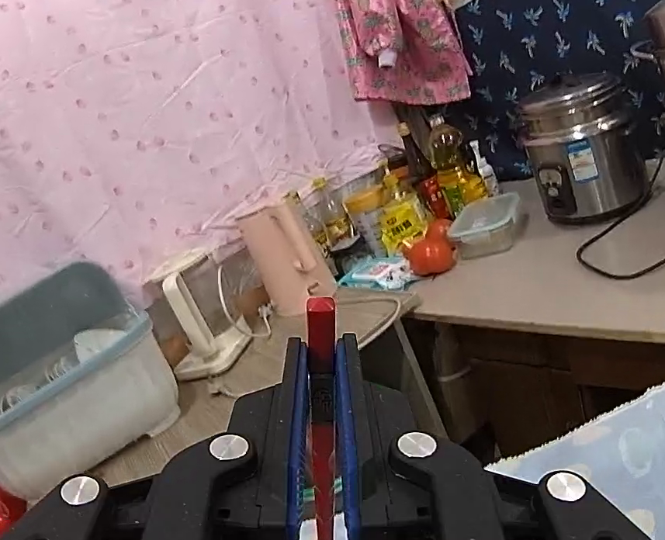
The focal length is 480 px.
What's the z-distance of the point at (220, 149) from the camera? The depth is 1074mm.
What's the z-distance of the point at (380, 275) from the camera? The depth is 1020mm.
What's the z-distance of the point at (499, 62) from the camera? The depth is 1113mm.
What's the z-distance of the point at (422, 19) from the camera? The depth is 1103mm.
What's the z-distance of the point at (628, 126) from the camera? The depth is 750mm.
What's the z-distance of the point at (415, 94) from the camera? The depth is 1238mm.
